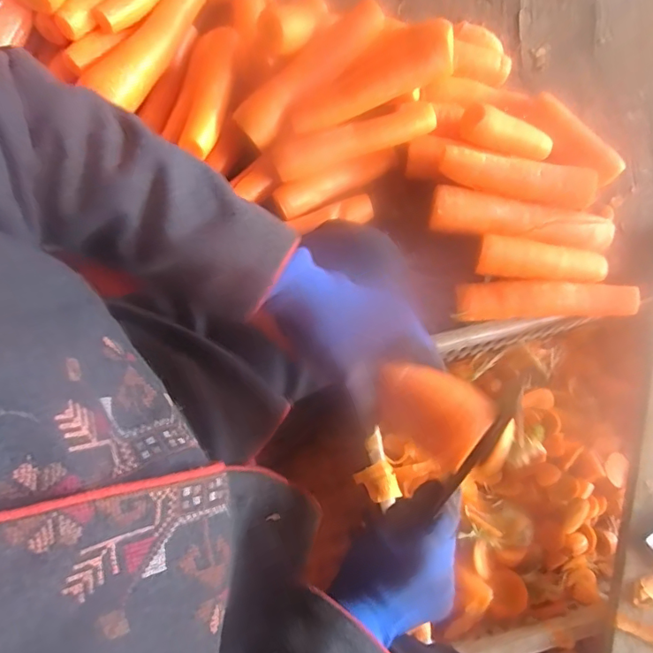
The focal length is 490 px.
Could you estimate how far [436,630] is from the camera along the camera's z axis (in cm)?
51.1

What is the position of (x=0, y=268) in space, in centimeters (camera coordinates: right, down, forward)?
(-13.8, -2.4, 22.5)

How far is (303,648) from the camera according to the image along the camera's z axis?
314 mm

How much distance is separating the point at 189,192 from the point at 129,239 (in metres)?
0.047

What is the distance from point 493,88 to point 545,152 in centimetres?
11.8

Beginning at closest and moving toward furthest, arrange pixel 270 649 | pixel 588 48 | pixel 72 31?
pixel 270 649 < pixel 72 31 < pixel 588 48

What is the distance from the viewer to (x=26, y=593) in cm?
18.5

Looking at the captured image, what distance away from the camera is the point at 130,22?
1.993 feet

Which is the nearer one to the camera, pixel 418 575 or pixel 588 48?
pixel 418 575

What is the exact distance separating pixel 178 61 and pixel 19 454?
0.561 m

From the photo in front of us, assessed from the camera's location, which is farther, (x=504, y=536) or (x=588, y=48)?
(x=588, y=48)

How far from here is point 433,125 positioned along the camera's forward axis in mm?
567

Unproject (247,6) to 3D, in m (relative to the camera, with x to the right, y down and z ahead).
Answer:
(-0.094, -0.394, 0.655)

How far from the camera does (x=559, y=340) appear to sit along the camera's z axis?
0.664 m

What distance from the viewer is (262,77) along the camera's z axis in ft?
1.930

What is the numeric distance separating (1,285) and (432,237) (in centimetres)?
47.0

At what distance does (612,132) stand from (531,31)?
0.585 feet

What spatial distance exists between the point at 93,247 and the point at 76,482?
0.536ft

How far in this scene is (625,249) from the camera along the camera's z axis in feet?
1.946

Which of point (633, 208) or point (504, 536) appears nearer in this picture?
point (504, 536)

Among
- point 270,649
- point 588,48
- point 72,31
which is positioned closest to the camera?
point 270,649

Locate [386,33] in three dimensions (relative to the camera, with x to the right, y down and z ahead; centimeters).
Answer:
(7.0, -32.6, 57.6)

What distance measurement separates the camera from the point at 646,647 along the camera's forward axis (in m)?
0.443
